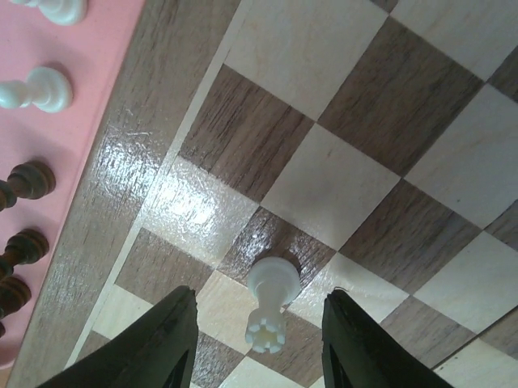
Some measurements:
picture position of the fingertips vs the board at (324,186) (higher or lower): Lower.
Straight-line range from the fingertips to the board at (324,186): 4 centimeters.
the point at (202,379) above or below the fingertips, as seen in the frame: Below.
